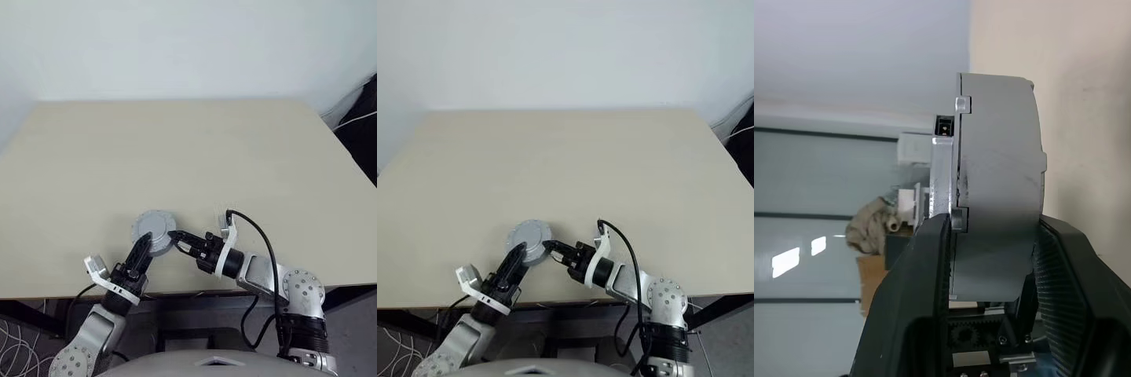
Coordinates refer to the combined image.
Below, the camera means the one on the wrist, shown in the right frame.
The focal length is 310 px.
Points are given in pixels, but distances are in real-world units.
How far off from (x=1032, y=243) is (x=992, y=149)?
0.03 m

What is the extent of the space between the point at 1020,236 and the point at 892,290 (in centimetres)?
4.2

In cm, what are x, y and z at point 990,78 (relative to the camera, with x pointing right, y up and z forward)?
(1.7, 3.9, 10.9)

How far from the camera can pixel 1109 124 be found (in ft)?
0.65

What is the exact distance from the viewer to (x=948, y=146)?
10.8 cm

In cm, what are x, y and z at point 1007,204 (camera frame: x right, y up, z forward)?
(1.9, -0.5, 8.9)

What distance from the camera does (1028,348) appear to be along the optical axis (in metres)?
0.16

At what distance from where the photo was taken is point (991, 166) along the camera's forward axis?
0.297 ft

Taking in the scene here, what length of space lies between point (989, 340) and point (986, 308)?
18 millimetres

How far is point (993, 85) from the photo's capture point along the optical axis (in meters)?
0.11

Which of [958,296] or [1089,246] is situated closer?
[1089,246]

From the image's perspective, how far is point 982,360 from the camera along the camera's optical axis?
0.16m

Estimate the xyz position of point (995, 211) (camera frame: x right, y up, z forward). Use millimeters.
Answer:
(15, -7, 89)

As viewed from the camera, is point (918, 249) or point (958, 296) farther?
point (958, 296)

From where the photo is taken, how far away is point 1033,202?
89mm

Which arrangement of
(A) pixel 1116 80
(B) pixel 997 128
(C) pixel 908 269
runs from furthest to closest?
(A) pixel 1116 80, (B) pixel 997 128, (C) pixel 908 269

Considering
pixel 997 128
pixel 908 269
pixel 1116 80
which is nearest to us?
pixel 908 269

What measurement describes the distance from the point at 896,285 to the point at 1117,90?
19.2 centimetres

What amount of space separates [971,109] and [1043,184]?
0.03 metres

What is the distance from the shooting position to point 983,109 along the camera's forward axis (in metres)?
0.10

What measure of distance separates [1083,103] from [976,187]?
179 millimetres

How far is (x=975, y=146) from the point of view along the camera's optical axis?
0.304 ft
